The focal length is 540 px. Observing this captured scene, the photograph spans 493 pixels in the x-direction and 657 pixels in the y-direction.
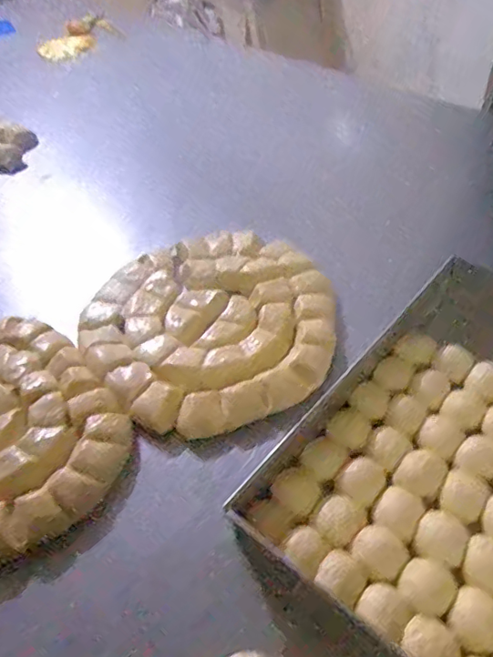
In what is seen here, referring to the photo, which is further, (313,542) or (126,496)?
(126,496)

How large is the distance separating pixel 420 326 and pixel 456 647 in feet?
1.019

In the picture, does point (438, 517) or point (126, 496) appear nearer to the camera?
point (438, 517)

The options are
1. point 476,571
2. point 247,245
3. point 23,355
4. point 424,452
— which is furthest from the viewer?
point 247,245

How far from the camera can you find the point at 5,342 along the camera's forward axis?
2.114 ft

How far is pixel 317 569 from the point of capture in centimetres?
42.6

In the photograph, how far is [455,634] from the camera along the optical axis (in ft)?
1.289

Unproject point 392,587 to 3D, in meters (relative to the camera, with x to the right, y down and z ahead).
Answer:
(0.117, 0.208, 0.419)

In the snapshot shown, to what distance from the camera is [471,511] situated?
46.0 centimetres

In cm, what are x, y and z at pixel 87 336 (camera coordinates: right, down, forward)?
(-19.1, 1.0, 65.8)

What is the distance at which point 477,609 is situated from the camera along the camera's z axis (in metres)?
0.404

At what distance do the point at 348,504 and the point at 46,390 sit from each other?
33.5 centimetres

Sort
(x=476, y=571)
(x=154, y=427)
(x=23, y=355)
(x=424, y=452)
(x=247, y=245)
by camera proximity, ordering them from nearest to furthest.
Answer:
(x=476, y=571) → (x=424, y=452) → (x=154, y=427) → (x=23, y=355) → (x=247, y=245)

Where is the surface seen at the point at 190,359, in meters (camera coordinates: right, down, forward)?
(-0.062, 0.035, 0.607)

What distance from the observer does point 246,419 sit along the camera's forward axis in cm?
56.1

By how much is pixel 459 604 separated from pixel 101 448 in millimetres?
350

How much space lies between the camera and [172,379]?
1.916 feet

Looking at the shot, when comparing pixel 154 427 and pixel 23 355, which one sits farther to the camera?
pixel 23 355

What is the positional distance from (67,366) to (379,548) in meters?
0.379

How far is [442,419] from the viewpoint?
52.9 cm

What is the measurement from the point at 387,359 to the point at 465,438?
0.111m

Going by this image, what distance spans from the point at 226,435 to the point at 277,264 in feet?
0.839

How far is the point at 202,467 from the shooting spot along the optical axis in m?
0.536
